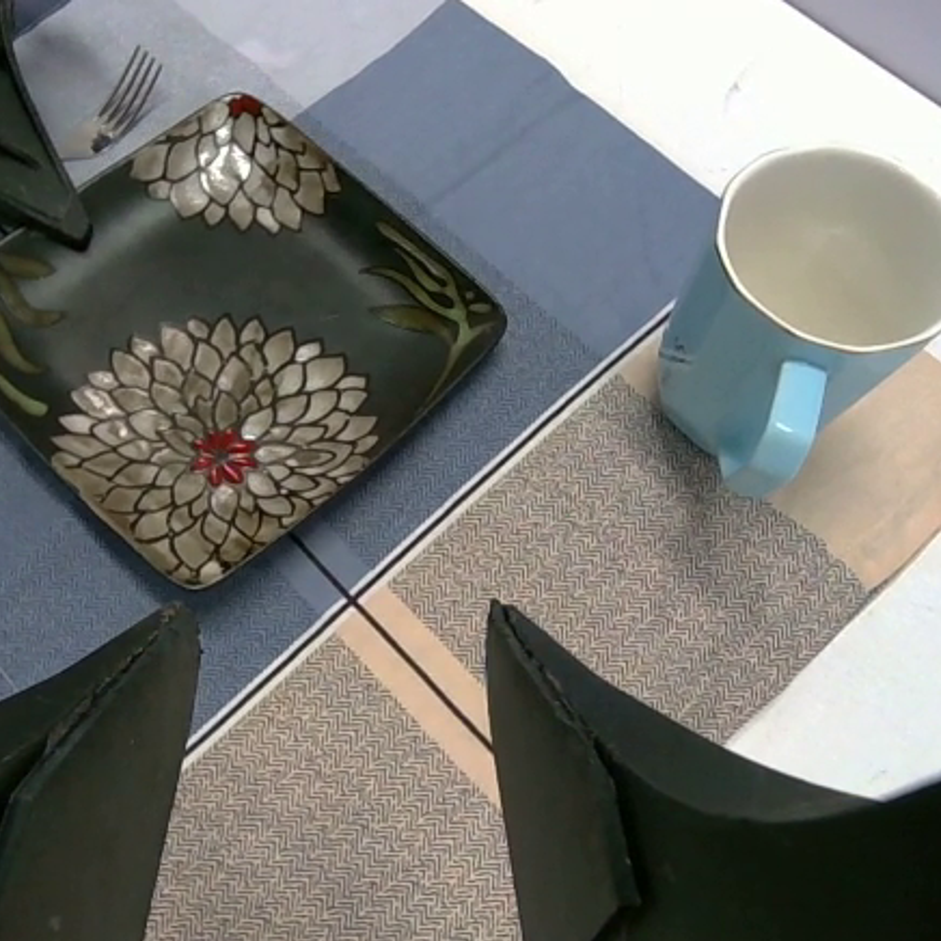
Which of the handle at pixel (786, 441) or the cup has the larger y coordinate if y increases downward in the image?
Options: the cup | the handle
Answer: the handle
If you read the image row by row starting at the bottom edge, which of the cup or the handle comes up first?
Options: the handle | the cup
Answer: the handle
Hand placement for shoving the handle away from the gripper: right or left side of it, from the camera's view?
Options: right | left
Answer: left
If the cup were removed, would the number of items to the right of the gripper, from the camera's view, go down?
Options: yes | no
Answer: yes
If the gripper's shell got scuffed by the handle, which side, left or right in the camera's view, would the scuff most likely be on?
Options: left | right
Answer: right
